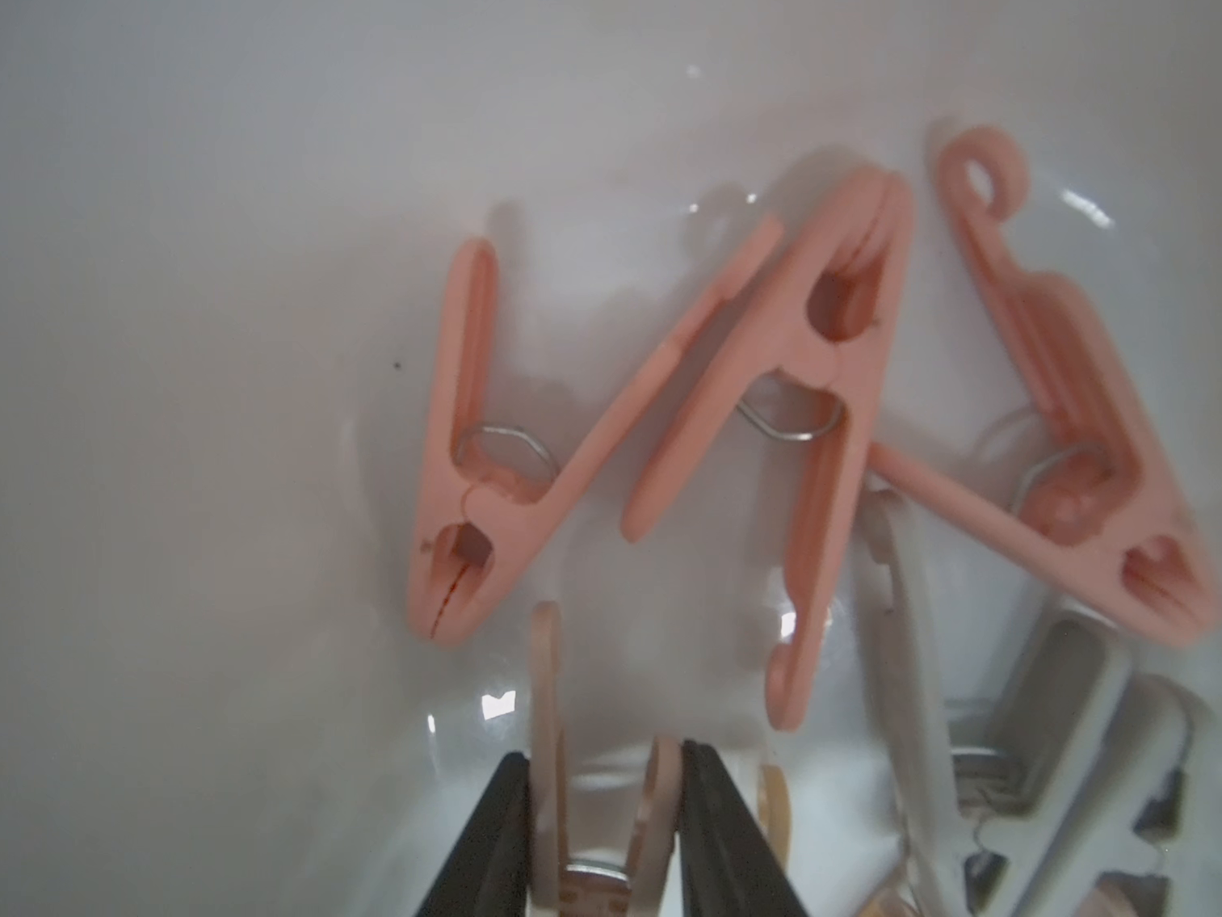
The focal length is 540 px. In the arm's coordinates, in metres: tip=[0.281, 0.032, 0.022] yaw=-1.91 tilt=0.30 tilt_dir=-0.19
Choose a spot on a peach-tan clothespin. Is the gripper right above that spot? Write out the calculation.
Peach-tan clothespin: pixel (546, 702)
Going straight down, the gripper lands at: (610, 739)
Gap right in the image ≈ -0.011 m
Gap up in the image ≈ 0.013 m
Image right, in the arm's axes = (cos(yaw), sin(yaw)) = (cos(-1.91), sin(-1.91)) = (-0.333, -0.943)
Image up, in the arm's axes = (-sin(yaw), cos(yaw)) = (0.943, -0.333)
Move = gap right × image right + gap up × image up = -0.011 × (-0.333, -0.943) + 0.013 × (0.943, -0.333) = (0.016, 0.006) m
Target = tip + move = (0.281, 0.032) + (0.016, 0.006) = (0.297, 0.038) m
Length of the move = √(0.016² + 0.006²) = 0.017 m
Lined up (within 0.02 m)? 0.017 < 0.02, so yes
